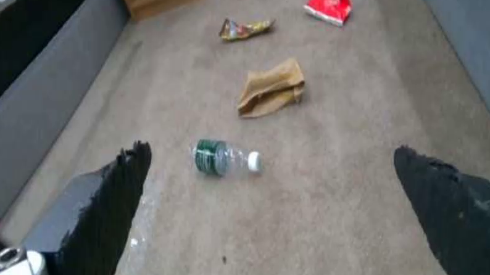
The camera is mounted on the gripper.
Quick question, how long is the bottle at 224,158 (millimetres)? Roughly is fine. 161
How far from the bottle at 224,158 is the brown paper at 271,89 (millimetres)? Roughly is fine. 192
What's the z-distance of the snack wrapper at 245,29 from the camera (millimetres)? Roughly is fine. 1076
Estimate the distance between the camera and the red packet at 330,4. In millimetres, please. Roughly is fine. 950
